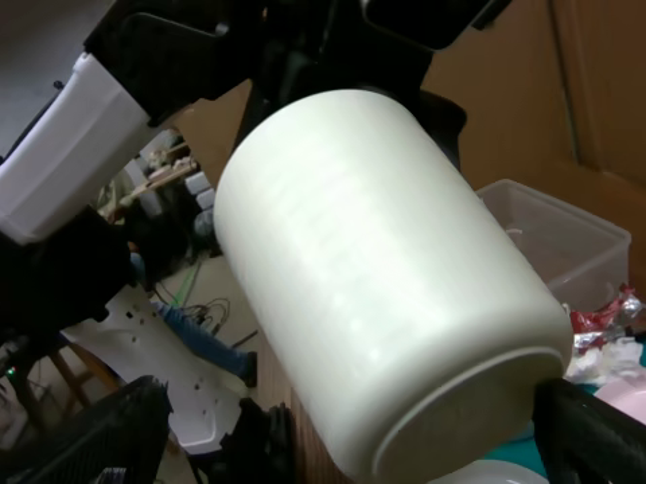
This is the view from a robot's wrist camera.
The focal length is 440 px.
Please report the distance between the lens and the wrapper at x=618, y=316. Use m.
Maybe 0.51 m.
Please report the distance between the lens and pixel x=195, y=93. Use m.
Maybe 0.25 m.
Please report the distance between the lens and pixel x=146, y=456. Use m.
Maybe 0.09 m.
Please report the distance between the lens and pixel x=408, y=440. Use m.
Maybe 0.08 m.
